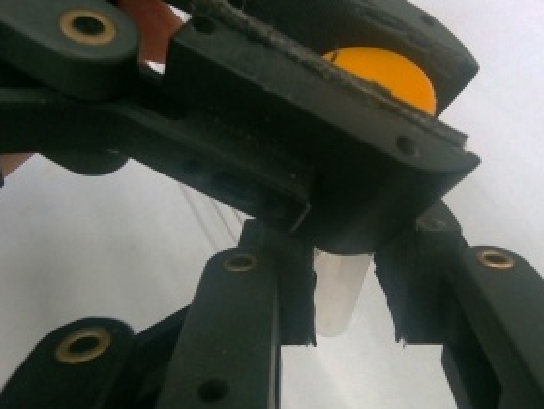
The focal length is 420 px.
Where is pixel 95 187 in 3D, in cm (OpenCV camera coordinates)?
(-9.8, -1.0, 24.6)

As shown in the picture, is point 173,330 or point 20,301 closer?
point 173,330

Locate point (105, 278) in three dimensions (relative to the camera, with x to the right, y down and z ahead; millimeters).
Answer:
(-81, 36, 217)

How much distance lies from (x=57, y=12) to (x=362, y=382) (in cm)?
17.3

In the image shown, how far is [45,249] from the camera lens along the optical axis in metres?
0.228

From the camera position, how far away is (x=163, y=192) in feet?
0.790

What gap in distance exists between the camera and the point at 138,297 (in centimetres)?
21.0

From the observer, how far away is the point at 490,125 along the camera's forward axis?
0.817 ft

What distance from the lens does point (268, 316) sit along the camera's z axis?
0.061 m

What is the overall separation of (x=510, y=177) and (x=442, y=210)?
0.593ft

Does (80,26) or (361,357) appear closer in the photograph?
(80,26)

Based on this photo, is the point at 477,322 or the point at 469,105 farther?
the point at 469,105

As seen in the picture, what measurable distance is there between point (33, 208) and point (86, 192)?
0.091 ft

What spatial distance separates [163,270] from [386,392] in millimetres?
120

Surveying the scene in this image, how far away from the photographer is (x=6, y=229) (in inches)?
9.28

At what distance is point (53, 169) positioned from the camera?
255 mm

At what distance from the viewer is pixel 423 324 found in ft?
0.260
